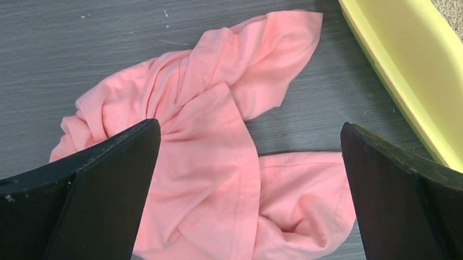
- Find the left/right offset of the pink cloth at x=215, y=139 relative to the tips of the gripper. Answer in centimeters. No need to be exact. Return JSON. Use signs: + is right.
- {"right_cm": -4}
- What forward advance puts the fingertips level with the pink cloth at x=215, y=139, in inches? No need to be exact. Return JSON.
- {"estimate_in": 4}
